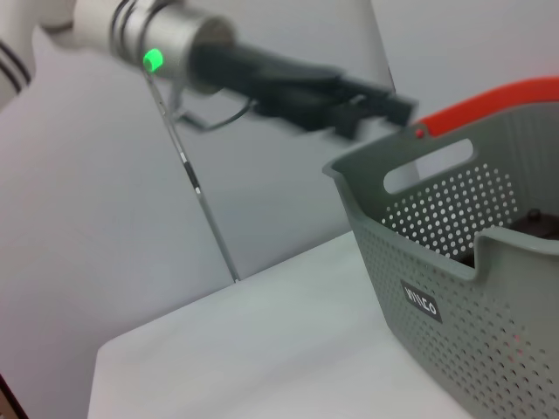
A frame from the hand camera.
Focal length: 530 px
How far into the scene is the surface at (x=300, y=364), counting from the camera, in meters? Approximately 0.575 meters.
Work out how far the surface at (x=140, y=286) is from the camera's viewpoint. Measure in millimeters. That's 825 millimeters.
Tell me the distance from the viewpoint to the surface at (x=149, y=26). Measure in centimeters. Somewhere near 45.8 centimeters.
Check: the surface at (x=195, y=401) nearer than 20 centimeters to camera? no
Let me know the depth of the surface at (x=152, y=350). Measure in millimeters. 732 millimeters.
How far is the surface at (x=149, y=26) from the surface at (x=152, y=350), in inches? That's roughly 17.7 inches.
